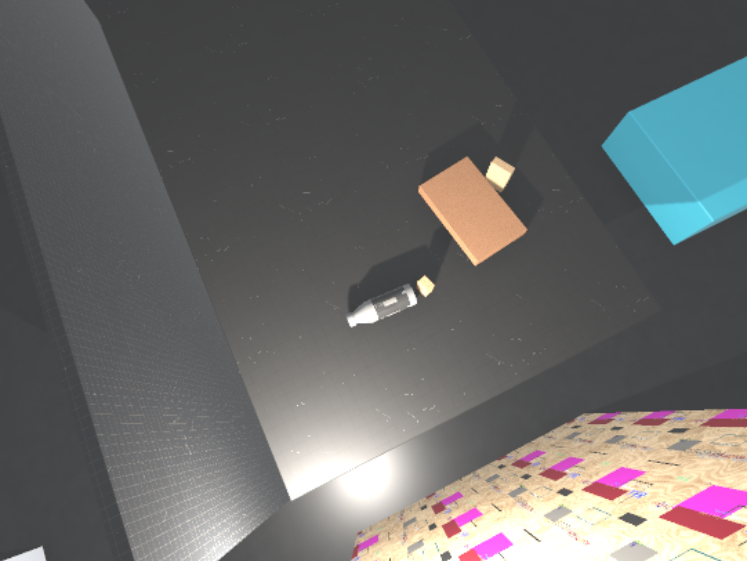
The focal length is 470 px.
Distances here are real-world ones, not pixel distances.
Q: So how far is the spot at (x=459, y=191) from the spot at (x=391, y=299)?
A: Roughly 30.7 cm
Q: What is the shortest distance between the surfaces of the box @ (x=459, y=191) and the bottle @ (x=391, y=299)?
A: Roughly 15.6 cm
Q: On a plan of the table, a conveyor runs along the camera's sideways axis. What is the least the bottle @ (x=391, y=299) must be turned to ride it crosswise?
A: Roughly 71 deg
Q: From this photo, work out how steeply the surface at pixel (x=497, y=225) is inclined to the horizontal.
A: Roughly 0 deg
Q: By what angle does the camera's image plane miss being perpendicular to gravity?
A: Roughly 16 deg
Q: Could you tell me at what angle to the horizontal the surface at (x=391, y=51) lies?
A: Roughly 0 deg
